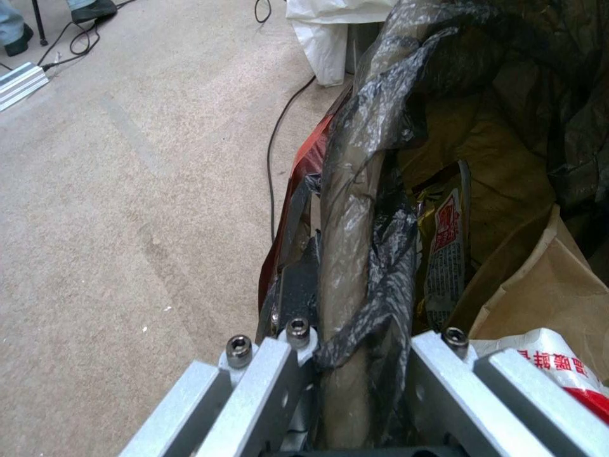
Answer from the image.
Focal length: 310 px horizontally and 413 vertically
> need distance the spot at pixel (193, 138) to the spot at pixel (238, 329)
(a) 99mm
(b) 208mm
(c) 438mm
c
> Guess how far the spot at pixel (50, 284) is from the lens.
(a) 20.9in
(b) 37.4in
a
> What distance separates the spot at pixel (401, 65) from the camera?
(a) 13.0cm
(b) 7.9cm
a
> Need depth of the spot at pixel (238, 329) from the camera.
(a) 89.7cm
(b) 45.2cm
b
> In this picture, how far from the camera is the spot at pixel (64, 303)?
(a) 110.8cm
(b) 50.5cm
b
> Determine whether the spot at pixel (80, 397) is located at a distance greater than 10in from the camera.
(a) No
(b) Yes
b
